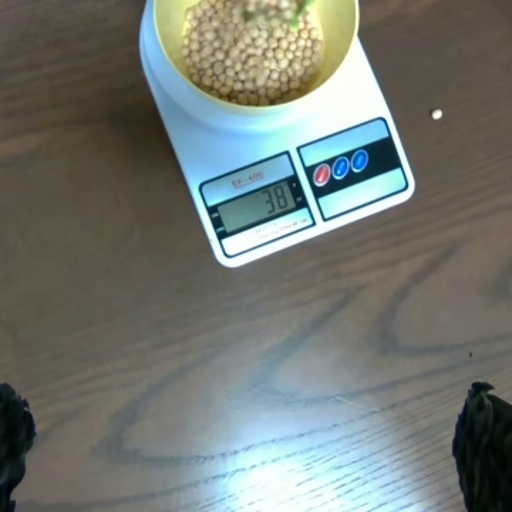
<question>Should the jaws be shifted right to match up with the scale at [293, 171]?</question>
<answer>yes</answer>
<question>Along the tool's pointing axis, how far past the tip is the scale at [293, 171]? Measure in cm.</question>
<answer>24.3 centimetres ahead.</answer>
